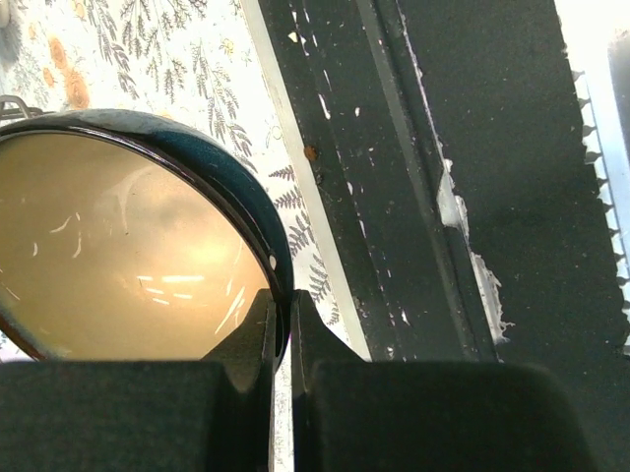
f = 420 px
closer to camera: the spot at (157,202) or the spot at (470,190)? Answer in a sentence. Weighing the spot at (157,202) against the spot at (470,190) for camera distance, the nearer is the spot at (157,202).
closer to camera: the spot at (550,211) or the spot at (108,20)? Answer in a sentence. Weighing the spot at (550,211) against the spot at (108,20) for camera distance, the nearer is the spot at (550,211).
closer to camera: the spot at (48,67) or the spot at (168,224)? Answer in a sentence. Weighing the spot at (48,67) against the spot at (168,224) for camera distance, the nearer is the spot at (168,224).
Depth estimate for the spot at (556,209), please. Answer in a sentence. In this image, the depth of the spot at (556,209) is roughly 187 millimetres.
Please compute the straight-line distance between the spot at (556,209) and the spot at (48,67). Answer in a sentence. The vector from the spot at (556,209) to the spot at (48,67) has a length of 468 millimetres.
What distance is there between the spot at (470,190) and the spot at (168,224)? Answer in a sentence. The distance separating the spot at (470,190) and the spot at (168,224) is roughly 139 millimetres.
